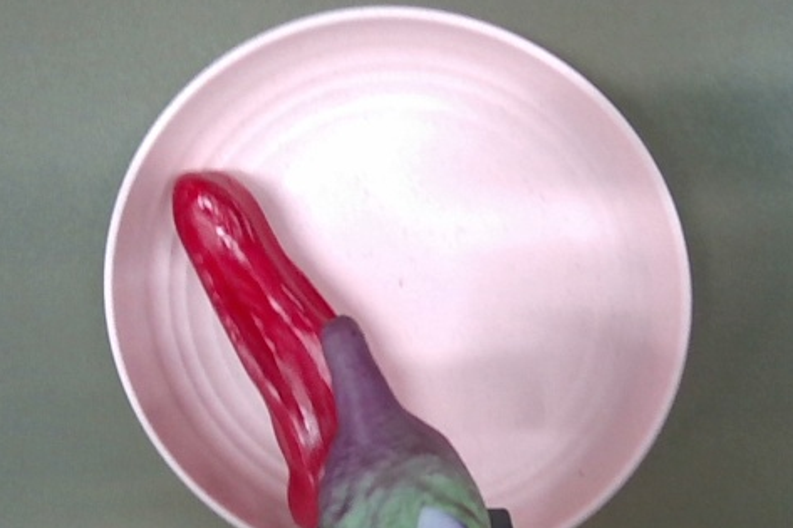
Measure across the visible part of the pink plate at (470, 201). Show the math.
Real span ~ 19.6 cm
Edges: (106, 279), (688, 279)
Span in the image = 688 - 106 = 582 px
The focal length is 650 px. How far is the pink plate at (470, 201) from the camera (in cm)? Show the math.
Distance = focal length * real span / span in the image = 650 * 19.6 / 582 = 21.9 cm
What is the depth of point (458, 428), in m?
0.251
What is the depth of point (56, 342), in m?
0.254
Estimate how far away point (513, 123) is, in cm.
21.8
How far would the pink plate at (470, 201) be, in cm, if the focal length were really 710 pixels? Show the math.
Distance = focal length * real span / span in the image = 710 * 19.6 / 582 = 23.9 cm
